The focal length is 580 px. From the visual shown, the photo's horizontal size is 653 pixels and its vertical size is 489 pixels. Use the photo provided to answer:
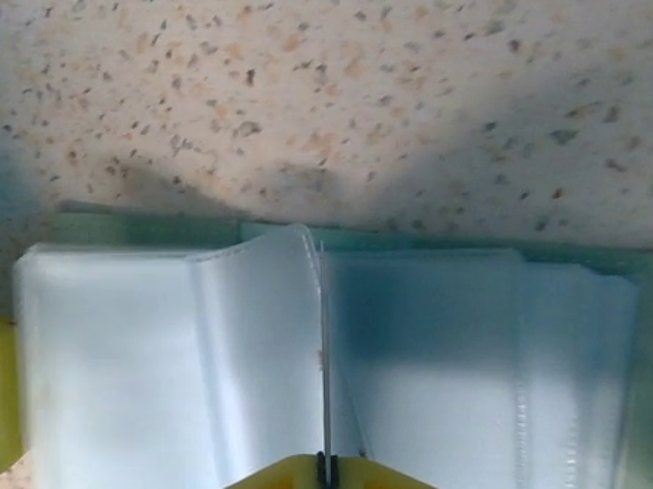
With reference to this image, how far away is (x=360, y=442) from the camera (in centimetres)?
13.7

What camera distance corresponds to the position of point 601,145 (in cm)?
11.8

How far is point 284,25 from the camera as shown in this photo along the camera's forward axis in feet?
0.441

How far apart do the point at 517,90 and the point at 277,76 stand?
0.054 metres

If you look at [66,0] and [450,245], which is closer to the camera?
[450,245]

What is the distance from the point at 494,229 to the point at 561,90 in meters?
0.031

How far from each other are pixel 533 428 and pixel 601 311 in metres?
0.030

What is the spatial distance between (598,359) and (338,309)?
5.8cm

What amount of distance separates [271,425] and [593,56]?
0.355 feet

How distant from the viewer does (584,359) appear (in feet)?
0.401

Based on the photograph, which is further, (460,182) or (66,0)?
(66,0)

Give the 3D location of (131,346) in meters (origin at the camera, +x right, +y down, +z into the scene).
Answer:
(-0.052, 0.027, 0.151)

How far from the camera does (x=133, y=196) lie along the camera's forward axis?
154mm

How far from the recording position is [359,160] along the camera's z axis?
134 millimetres

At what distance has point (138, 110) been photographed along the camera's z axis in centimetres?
14.9

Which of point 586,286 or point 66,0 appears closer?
point 586,286

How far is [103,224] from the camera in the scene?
158 mm

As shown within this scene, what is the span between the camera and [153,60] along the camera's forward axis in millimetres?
146

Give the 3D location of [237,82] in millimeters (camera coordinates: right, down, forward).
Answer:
(-21, -39, 140)

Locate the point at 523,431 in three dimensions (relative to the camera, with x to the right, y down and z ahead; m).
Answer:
(0.045, 0.042, 0.128)
